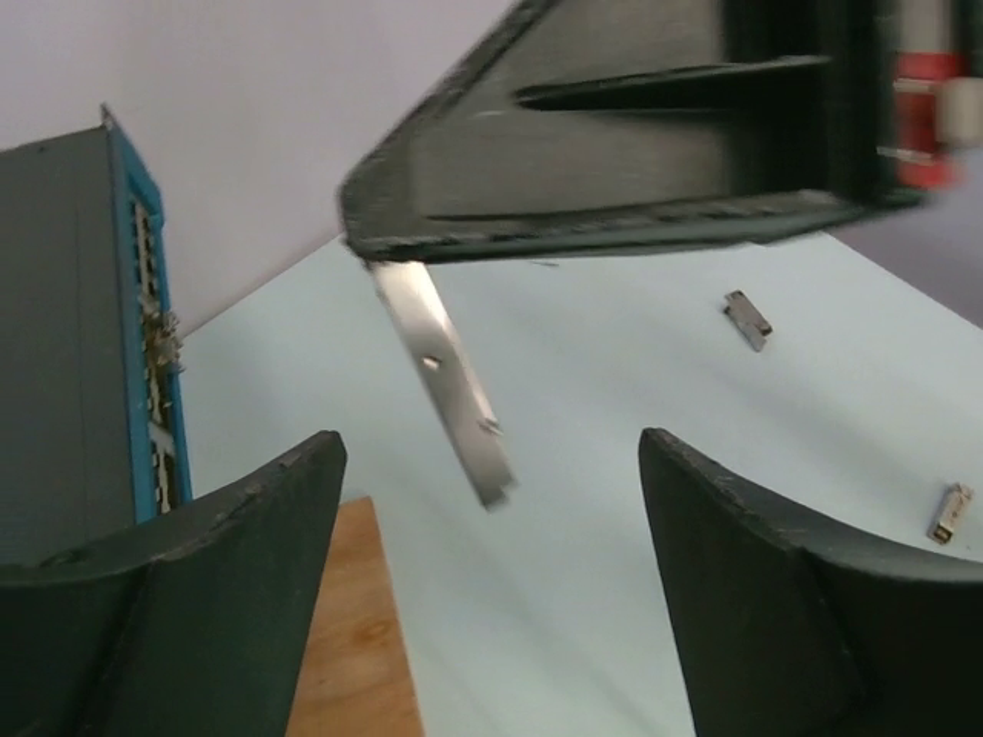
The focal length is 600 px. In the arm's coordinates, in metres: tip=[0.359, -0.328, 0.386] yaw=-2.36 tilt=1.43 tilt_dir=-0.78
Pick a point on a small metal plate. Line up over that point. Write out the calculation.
Small metal plate: pixel (404, 284)
Spot straight below the gripper: (503, 643)
Offset right in the picture ≈ -0.014 m
Offset up in the picture ≈ 0.007 m
Picture right, in the arm's axes = (cos(yaw), sin(yaw)) = (cos(-2.36), sin(-2.36)) = (-0.710, -0.704)
Picture up, in the arm's axes = (-sin(yaw), cos(yaw)) = (0.704, -0.710)
Move = offset right * picture right + offset up * picture up = -0.014 * (-0.710, -0.704) + 0.007 * (0.704, -0.710) = (0.015, 0.005) m
New position = tip + move = (0.359, -0.328) + (0.015, 0.005) = (0.374, -0.323) m
Length of the move = sqrt(0.015^2 + 0.005^2) = 0.016 m
Lined up already (within 0.02 m)? 0.016 < 0.02, so yes
